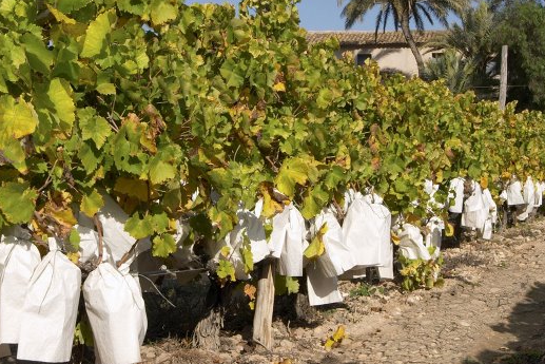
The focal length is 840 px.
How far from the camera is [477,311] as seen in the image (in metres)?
8.42

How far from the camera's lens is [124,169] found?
12.7ft

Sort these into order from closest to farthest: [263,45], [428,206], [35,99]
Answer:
[35,99], [263,45], [428,206]

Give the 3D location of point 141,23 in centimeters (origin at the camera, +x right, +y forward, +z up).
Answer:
(-65, 417, 79)

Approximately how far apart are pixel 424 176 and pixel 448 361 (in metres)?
2.48

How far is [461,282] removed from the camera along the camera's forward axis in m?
9.95

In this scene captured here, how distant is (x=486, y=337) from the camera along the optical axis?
24.2ft

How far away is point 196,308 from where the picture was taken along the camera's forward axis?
7288 mm

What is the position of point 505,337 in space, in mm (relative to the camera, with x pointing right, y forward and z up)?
(1973, 7430, -1324)

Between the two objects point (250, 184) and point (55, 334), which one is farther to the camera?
point (250, 184)

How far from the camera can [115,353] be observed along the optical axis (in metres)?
3.87

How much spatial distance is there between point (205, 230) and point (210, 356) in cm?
146

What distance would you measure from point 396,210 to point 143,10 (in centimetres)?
496

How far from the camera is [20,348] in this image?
3.48m

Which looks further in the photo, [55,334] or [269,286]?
[269,286]

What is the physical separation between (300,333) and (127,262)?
10.4 feet

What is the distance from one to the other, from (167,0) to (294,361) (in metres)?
3.11

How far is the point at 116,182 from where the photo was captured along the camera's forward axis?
163 inches

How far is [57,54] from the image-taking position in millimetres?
3292

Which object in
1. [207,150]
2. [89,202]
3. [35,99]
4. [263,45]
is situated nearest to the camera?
[35,99]

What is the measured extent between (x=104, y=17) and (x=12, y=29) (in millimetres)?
425

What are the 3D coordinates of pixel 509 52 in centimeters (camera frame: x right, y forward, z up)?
(1031, 3836, 567)

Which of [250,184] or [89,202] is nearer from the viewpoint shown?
[89,202]
